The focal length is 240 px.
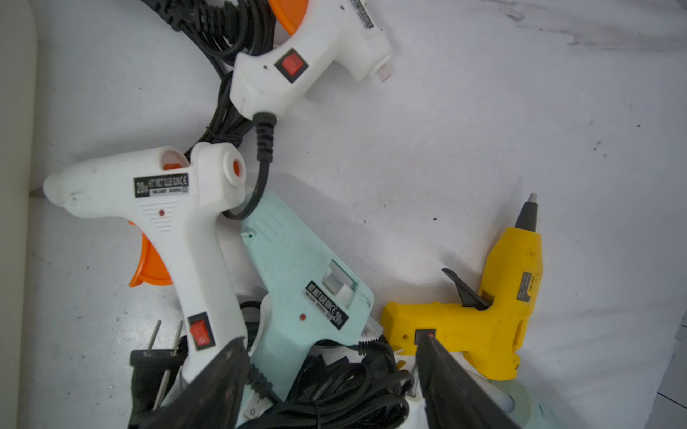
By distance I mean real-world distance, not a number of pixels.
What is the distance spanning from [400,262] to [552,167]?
0.508 ft

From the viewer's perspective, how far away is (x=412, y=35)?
171 mm

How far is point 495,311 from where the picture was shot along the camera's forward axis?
0.579 feet

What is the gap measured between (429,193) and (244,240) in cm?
13.5

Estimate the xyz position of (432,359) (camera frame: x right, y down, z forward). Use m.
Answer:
(0.036, 0.050, 0.089)

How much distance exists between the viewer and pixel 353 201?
171 millimetres

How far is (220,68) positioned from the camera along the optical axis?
144 millimetres

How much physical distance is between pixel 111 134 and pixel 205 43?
0.075m

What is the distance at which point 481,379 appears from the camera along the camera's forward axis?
200 mm

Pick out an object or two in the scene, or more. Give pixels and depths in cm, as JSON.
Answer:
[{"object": "mint glue gun", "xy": [296, 266], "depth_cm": 13.4}]

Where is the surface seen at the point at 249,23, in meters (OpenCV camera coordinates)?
(-0.045, -0.095, 0.127)

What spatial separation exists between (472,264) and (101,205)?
24.4cm

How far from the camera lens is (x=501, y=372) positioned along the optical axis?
0.591ft

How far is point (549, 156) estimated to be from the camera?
0.666ft

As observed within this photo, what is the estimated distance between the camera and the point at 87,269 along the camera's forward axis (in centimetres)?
14.3

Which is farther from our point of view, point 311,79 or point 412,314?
point 412,314

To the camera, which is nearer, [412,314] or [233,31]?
[233,31]

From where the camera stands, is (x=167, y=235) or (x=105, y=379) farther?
(x=105, y=379)
